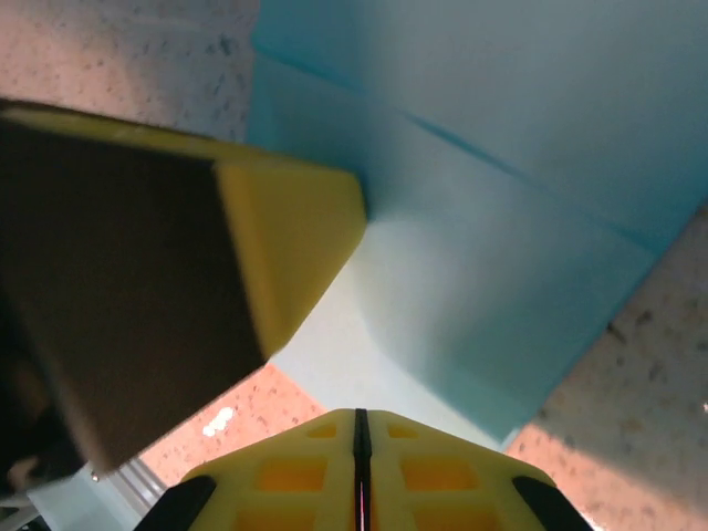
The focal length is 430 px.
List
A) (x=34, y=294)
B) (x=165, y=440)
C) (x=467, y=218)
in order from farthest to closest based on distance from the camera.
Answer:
(x=165, y=440) → (x=467, y=218) → (x=34, y=294)

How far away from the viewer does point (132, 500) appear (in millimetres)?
325

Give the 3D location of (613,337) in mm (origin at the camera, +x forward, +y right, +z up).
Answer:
(77, 46, -12)

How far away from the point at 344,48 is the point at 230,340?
6.3 centimetres

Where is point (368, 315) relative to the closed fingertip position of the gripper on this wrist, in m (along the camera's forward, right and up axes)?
(0.019, 0.002, 0.023)

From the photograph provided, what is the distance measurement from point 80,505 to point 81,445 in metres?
0.516

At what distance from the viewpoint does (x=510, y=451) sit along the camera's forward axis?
10.0 centimetres

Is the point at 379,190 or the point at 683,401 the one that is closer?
the point at 683,401

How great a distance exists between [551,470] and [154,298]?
3.49 inches

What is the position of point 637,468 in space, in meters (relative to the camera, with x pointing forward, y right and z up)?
(0.083, 0.054, -0.038)

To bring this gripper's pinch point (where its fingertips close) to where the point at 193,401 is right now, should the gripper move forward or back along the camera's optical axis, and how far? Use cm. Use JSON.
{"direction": "back", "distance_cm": 2.0}

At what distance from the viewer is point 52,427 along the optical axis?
0.246ft

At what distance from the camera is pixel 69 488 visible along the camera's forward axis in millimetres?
469

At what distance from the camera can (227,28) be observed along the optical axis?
10.6cm

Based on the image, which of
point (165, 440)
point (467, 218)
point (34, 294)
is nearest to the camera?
point (34, 294)

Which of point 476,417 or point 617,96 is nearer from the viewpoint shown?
point 617,96

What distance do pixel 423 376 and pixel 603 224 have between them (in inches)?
2.18

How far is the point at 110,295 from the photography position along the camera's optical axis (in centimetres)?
6.2

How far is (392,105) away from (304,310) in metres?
0.045

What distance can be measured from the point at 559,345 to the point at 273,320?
5.5 centimetres

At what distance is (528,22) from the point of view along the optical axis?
0.068m

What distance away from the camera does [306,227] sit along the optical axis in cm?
7.8

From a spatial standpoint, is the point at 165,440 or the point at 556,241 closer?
the point at 556,241

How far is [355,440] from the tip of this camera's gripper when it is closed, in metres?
0.019

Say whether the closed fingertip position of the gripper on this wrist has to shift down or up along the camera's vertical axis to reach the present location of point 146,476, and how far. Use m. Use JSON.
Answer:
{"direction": "down", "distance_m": 0.103}

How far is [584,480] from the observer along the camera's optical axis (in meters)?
0.091

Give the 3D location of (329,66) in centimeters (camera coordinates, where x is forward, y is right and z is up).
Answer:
(9.3, -0.6, 4.4)
